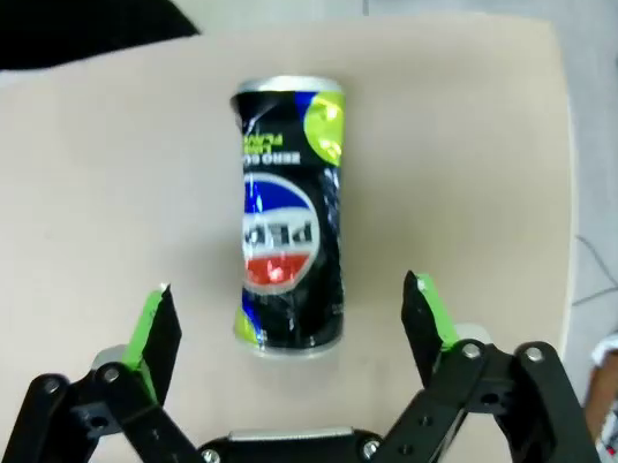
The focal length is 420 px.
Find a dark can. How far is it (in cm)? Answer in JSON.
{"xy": [291, 215], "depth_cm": 15.7}
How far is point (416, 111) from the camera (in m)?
0.20
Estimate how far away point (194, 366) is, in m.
0.23
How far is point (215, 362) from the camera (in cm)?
22.4
